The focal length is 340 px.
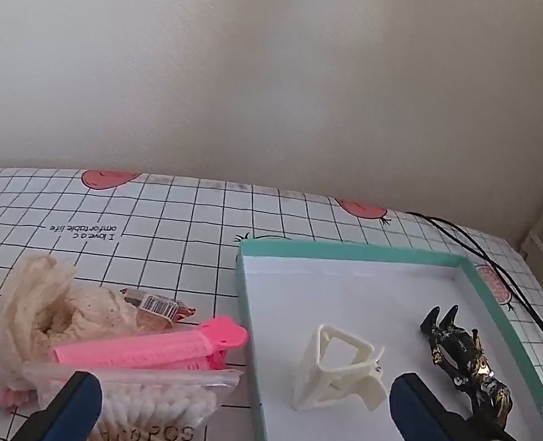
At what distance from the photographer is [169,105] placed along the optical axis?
38.4 centimetres

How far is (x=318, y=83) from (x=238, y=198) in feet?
0.551

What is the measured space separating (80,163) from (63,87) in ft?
0.364

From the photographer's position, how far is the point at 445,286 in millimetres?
298

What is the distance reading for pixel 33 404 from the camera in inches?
5.53

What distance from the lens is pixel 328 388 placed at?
0.550 feet

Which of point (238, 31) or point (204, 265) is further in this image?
point (238, 31)

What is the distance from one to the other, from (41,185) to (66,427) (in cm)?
33.9

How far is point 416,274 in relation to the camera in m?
0.297

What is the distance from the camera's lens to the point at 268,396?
18.1 centimetres

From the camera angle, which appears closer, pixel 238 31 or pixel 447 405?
pixel 447 405

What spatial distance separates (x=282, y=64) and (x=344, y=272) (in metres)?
0.244

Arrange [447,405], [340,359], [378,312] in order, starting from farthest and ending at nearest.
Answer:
1. [378,312]
2. [447,405]
3. [340,359]

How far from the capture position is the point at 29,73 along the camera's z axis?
0.333 m

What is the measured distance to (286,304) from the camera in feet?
0.798

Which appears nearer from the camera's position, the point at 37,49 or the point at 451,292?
the point at 451,292

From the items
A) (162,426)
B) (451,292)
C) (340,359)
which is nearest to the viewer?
(162,426)

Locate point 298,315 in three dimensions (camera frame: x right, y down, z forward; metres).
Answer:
(0.020, 0.067, 0.237)

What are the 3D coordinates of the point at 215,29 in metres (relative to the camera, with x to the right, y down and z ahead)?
(-0.057, -0.217, 0.338)

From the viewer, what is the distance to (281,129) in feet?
1.343

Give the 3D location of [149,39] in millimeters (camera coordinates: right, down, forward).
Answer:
(-132, -214, 337)

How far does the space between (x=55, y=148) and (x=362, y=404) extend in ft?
1.519

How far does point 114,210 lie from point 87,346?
0.655 ft
